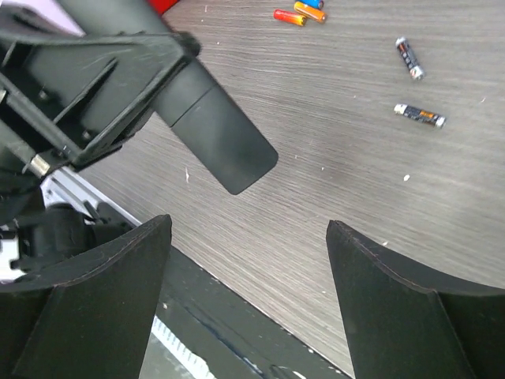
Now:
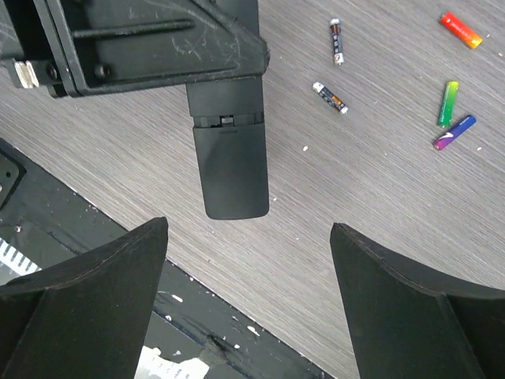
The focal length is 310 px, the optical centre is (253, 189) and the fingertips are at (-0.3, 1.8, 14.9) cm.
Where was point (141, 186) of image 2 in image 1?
[250, 253]
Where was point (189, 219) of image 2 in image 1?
[298, 281]
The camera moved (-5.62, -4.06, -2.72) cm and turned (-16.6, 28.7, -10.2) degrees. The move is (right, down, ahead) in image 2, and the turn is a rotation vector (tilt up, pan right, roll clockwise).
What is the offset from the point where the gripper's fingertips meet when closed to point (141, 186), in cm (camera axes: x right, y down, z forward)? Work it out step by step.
In image 1: (250, 253)
Lens distortion: small
Without the rotation = (250, 253) rotated by (16.6, -28.7, 10.2) degrees = (76, 146)
Disparity in x = 76 − 141 = -65 px
Pixels from centre = 76 − 253 = -177 px
Depth = (focal length × move right − pixels from centre × move ahead) ÷ disparity = (310 × (-5.62) − (-177) × (-2.72)) ÷ (-65) = (-1742.2 − 481.44) ÷ (-65) = -2223.64 ÷ (-65) = 34.2 cm
Right of the camera = (x − centre x) × depth ÷ focal length = (141 − 253) × 34.2 ÷ 310 = -12.4 cm
Down from the camera = (y − centre y) × depth ÷ focal length = (186 − 189) × 34.2 ÷ 310 = -0.3 cm
From the fingertips = (right, down, depth) − fingertips = (-12.4, -0.3, 34.2) − (-0.3, 1.8, 14.9) = (-12.1, -2.1, 19.3) cm
Between the fingers? no
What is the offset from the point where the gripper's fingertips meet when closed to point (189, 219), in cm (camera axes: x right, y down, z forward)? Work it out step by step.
In image 1: (298, 281)
Lens distortion: small
Without the rotation = (298, 281) rotated by (16.6, -28.7, 10.2) degrees = (129, 182)
Disparity in x = 129 − 189 = -60 px
Pixels from centre = 129 − 253 = -124 px
Depth = (focal length × move right − pixels from centre × move ahead) ÷ disparity = (310 × (-5.62) − (-124) × (-2.72)) ÷ (-60) = (-1742.2 − 337.28) ÷ (-60) = -2079.48 ÷ (-60) = 34.7 cm
Right of the camera = (x − centre x) × depth ÷ focal length = (189 − 253) × 34.7 ÷ 310 = -7.2 cm
Down from the camera = (y − centre y) × depth ÷ focal length = (219 − 189) × 34.7 ÷ 310 = 3.4 cm
From the fingertips = (right, down, depth) − fingertips = (-7.2, 3.4, 34.7) − (-0.3, 1.8, 14.9) = (-6.9, 1.6, 19.8) cm
Between the fingers? no
